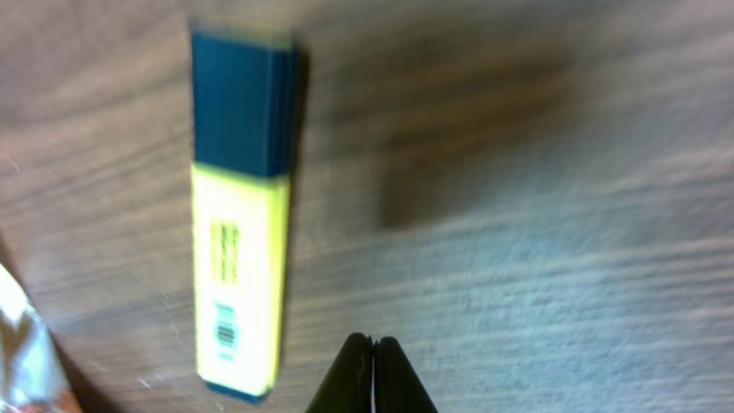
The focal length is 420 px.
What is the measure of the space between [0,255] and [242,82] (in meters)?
0.131

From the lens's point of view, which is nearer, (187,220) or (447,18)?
(447,18)

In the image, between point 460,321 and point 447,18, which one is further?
point 460,321

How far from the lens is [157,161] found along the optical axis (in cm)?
12.7

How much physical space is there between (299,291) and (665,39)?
115 millimetres

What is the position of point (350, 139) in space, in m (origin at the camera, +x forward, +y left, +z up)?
(0.110, 0.004, 0.017)

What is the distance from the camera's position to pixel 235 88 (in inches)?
3.88

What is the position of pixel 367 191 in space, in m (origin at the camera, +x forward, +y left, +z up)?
(0.115, 0.000, 0.004)

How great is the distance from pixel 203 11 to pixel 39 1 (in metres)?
0.049

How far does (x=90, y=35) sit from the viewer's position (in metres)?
0.116

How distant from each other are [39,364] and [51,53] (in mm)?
121

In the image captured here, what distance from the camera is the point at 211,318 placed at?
130mm

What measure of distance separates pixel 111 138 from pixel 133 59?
2.7 cm

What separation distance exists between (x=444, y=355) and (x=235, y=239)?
0.236 feet

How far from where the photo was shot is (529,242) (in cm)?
11.0

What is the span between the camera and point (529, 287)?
0.377ft

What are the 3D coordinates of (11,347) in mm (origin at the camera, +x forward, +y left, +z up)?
(164, 137, -54)

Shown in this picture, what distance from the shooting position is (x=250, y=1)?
103mm

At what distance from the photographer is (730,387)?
112 millimetres

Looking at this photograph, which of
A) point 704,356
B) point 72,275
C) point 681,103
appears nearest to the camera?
point 681,103

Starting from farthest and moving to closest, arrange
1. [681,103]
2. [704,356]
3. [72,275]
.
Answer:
[72,275] > [704,356] > [681,103]

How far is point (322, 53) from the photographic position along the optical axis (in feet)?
0.340

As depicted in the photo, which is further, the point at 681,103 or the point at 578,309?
the point at 578,309
